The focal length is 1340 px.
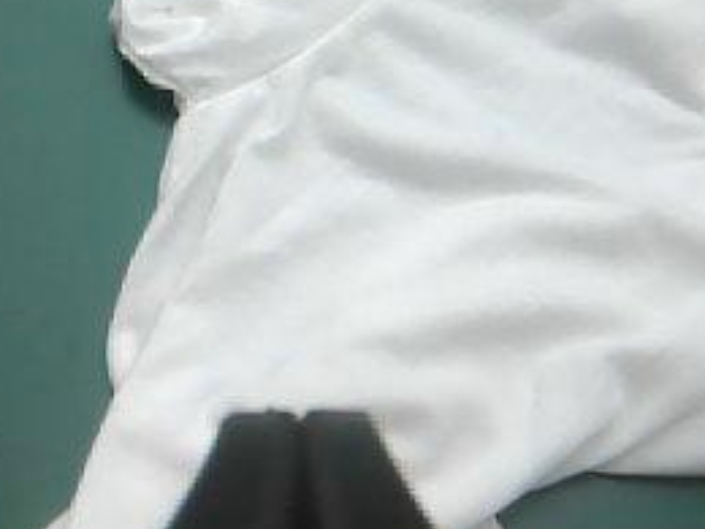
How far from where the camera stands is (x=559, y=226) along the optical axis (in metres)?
0.506

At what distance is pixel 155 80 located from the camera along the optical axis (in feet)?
1.702

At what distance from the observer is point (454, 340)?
48.6 centimetres

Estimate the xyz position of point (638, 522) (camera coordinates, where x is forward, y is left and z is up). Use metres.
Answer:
(0.466, -0.096, -0.086)

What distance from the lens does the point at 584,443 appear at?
1.544 feet

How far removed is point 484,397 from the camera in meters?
0.477

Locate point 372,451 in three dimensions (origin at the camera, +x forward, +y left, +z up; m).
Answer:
(0.107, -0.002, -0.015)

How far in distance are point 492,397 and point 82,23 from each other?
0.224 metres

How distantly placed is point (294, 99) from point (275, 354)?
0.107m

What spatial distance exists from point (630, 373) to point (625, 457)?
0.031m

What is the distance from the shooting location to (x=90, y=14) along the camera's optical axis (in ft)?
1.774

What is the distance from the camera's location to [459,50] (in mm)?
540

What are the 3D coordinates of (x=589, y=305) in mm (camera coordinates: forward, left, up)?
(493, -86, -14)

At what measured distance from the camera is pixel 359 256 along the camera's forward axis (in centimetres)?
49.7

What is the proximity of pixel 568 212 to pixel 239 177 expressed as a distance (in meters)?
0.124

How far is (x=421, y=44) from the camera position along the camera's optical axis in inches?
21.27

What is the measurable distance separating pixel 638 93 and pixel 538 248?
8.4cm

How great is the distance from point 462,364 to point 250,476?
0.383 m
